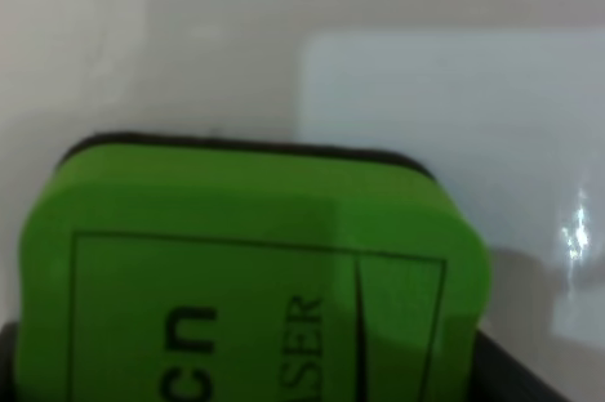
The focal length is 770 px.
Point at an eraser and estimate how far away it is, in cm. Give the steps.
Pixel: (249, 285)
Opposite edges: (22, 299), (485, 299)
Size in the image = 485 − 22 = 463 px
Actual size ≈ 5.6 cm
Depth = focal length × actual size / size in the image = 770 × 5.6 / 463 = 9.3 cm
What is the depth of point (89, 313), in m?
0.096
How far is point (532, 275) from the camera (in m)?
0.119
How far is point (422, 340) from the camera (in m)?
0.096
